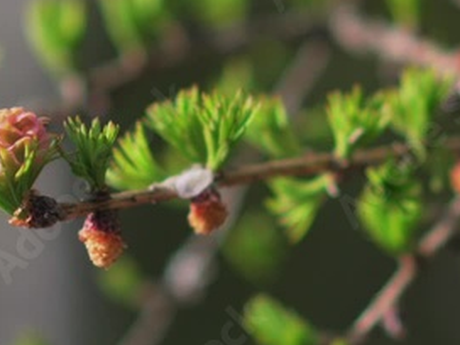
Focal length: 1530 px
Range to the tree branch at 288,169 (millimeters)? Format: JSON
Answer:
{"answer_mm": 211}
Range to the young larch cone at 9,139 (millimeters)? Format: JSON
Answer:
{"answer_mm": 191}
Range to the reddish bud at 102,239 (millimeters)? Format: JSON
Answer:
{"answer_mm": 195}
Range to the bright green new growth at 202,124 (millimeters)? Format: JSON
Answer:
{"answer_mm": 200}
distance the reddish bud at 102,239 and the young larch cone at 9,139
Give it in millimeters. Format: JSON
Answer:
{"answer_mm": 18}
